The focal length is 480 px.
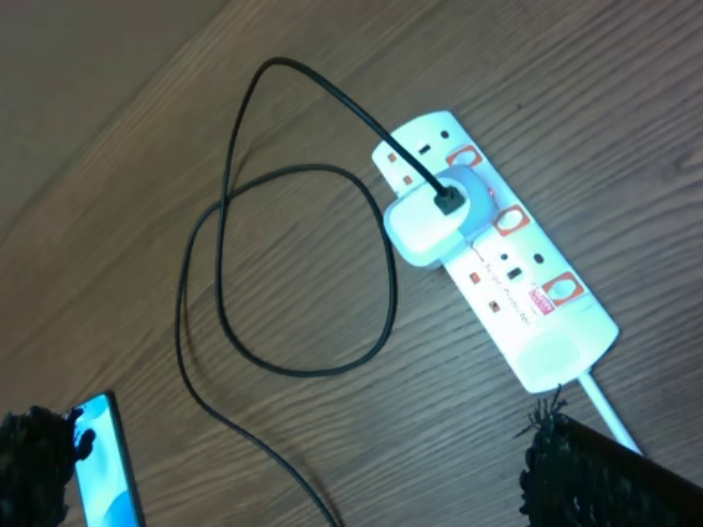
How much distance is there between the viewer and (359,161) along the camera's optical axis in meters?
0.404

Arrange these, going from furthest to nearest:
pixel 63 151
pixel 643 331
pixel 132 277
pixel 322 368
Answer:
pixel 63 151 → pixel 132 277 → pixel 322 368 → pixel 643 331

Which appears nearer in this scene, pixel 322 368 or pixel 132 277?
pixel 322 368

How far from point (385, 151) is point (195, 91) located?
249 mm

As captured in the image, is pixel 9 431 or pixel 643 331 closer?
pixel 9 431

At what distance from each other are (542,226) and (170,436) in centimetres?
37.9

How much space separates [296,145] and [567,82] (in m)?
0.219

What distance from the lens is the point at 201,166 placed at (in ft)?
1.557

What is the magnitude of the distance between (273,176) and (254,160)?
30 mm

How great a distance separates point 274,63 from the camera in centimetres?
45.3

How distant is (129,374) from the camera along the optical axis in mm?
480

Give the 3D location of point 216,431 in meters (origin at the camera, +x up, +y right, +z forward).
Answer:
(-0.155, -0.125, 0.429)

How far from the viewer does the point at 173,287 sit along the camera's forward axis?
469mm

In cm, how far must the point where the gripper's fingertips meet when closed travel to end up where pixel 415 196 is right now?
24.2

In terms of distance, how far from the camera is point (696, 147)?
314 millimetres

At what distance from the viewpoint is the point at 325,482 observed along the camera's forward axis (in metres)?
0.381

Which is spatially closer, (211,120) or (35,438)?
(35,438)

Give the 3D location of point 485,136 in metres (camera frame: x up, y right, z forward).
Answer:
(0.095, 0.099, 0.365)

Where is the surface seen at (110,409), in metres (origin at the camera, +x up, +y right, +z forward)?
(-0.153, -0.253, 0.475)

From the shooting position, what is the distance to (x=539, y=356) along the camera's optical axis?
12.23 inches

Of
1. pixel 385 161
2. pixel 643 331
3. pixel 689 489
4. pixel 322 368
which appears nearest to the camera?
pixel 689 489

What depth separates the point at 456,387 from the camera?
35.2 cm

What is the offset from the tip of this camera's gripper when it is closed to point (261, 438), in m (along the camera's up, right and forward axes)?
(-0.118, -0.070, 0.315)

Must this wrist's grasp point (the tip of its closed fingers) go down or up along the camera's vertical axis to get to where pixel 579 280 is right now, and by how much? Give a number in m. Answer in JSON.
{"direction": "up", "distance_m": 0.024}

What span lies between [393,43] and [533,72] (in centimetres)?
11.8

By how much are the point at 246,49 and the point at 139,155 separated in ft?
0.553

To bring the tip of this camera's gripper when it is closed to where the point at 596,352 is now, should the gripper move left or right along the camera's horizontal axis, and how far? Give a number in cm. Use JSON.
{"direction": "right", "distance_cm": 15.6}
